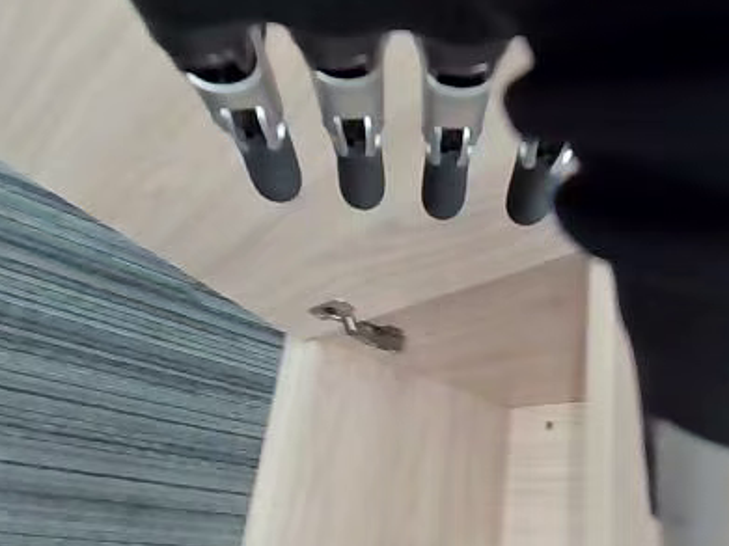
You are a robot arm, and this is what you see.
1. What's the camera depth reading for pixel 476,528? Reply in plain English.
I'd say 69.5 cm.
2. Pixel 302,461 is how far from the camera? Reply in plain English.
I'd estimate 60.1 cm.
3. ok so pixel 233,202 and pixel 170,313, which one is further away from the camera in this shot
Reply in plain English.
Pixel 170,313 is further away.
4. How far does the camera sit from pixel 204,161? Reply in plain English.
Roughly 40.8 cm.
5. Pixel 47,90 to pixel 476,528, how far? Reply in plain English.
Roughly 63.6 cm in a straight line.
